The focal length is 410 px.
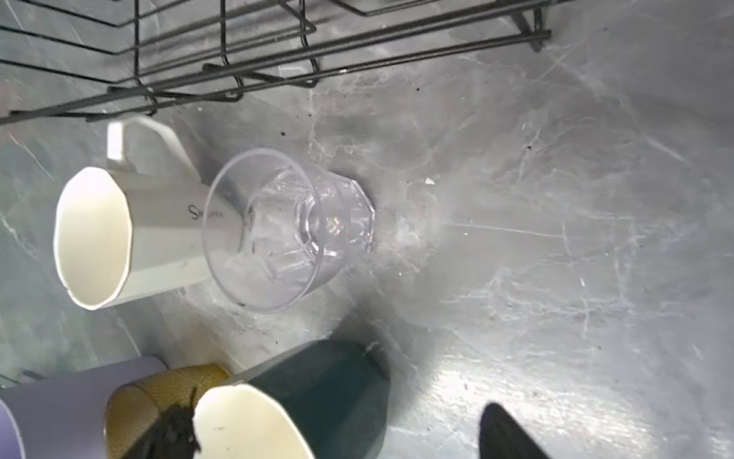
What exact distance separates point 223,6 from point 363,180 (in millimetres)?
183

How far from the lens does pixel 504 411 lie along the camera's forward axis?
94 mm

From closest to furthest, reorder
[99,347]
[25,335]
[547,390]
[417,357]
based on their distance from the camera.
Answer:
[547,390] < [417,357] < [99,347] < [25,335]

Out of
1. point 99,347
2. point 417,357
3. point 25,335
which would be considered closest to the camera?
point 417,357

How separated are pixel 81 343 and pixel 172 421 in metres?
0.451

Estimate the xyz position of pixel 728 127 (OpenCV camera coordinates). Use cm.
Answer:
(17.3, -4.7, 21.0)

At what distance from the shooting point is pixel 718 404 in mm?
220

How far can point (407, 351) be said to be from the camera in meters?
0.281

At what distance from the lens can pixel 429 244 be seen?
0.890 ft

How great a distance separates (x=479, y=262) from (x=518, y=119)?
0.274ft

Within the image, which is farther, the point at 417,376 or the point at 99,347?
the point at 99,347

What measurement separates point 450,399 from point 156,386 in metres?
0.201

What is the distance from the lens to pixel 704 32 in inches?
8.28

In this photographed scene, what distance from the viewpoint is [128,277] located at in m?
0.229

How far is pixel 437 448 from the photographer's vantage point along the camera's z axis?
276 millimetres

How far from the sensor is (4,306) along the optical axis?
1.634ft

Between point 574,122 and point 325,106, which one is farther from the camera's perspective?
point 325,106

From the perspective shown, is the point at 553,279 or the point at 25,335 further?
the point at 25,335

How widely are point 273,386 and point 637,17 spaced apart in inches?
10.10

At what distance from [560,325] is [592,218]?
58mm

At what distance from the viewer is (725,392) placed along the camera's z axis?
21.8cm

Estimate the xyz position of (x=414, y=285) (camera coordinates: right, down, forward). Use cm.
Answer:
(3.0, 3.3, 27.7)

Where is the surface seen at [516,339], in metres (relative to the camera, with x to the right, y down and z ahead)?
(0.086, 0.059, 0.254)
